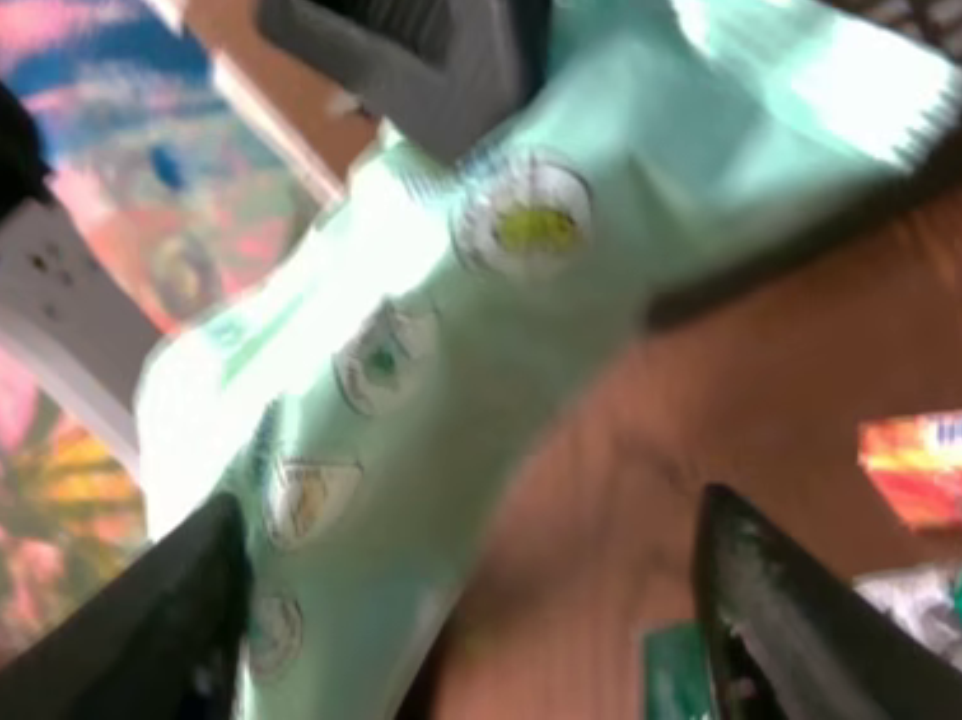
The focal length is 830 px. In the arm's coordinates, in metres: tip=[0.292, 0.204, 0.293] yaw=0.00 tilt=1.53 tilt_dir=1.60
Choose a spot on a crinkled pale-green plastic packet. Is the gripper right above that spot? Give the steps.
Crinkled pale-green plastic packet: pixel (355, 400)
Spot straight below the gripper: (456, 560)
Gap right in the image: about 0.006 m (measured parallel to the ground, though from here the point appears left of the landing spot)
Gap up in the image: about -0.001 m
Image right, in the arm's axes = (cos(yaw), sin(yaw)) = (cos(0.00), sin(0.00)) = (1.000, 0.000)
Image up, in the arm's axes = (-sin(yaw), cos(yaw)) = (0.000, 1.000)
Move = gap right * image right + gap up * image up = 0.006 * (1.000, 0.000) + (-0.001) * (0.000, 1.000) = (0.006, -0.001) m
New position = tip + move = (0.292, 0.204) + (0.006, -0.001) = (0.298, 0.203) m
Length of the move = sqrt(0.006^2 + (-0.001)^2) = 0.006 m
Lined up (within 0.02 m)? 0.006 < 0.02, so yes
